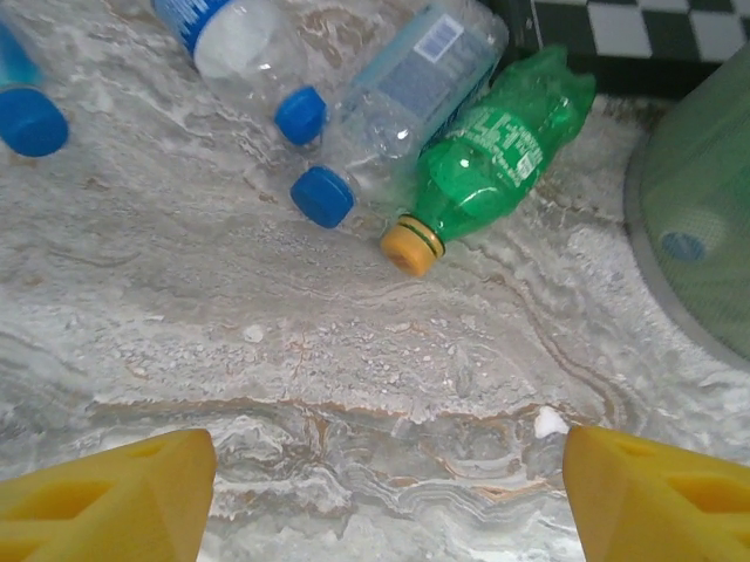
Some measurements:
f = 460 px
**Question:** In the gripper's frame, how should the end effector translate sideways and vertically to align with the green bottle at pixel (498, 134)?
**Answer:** 2.3 in to the right, then 1.5 in up

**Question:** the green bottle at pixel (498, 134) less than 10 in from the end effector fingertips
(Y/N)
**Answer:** Y

